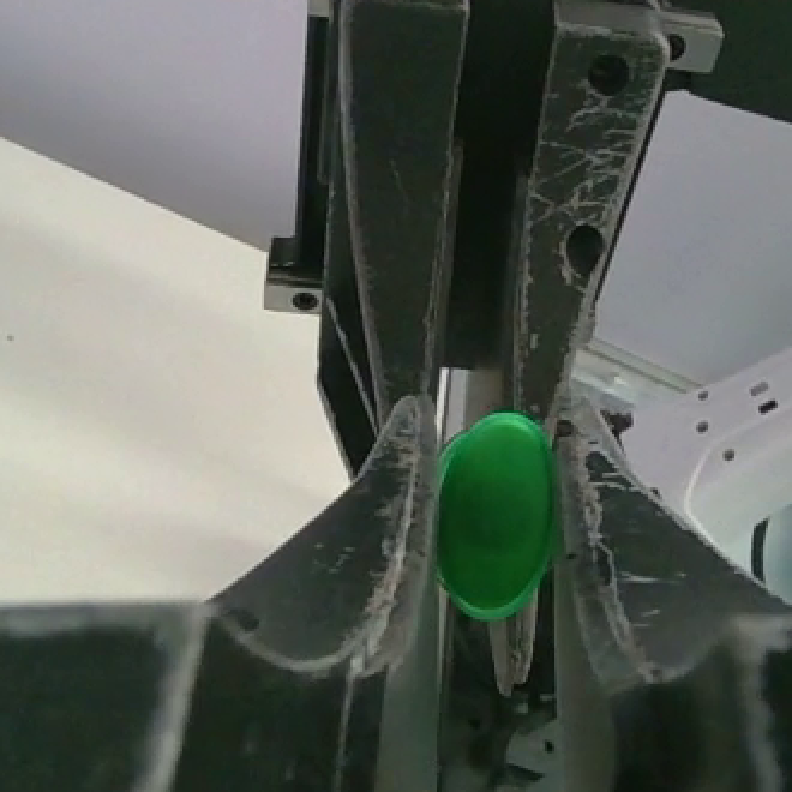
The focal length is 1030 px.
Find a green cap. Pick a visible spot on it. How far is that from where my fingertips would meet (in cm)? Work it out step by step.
Where the fingertips would meet: at (503, 417), depth: about 14.9 cm
Green cap: at (498, 500), depth: about 12.8 cm
Forward = object depth - fingertip depth = 12.8 - 14.9 = -2.1 cm
Right of the fingertips: about 0.0 cm
Down from the fingertips: about 0.8 cm
Total distance = sqrt(forward^2 + right^2 + down^2) = sqrt((-2.1)^2 + 0.0^2 + 0.8^2) = 2.2 cm
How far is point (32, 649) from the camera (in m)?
0.033
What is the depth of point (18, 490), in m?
0.481
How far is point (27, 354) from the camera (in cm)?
54.1
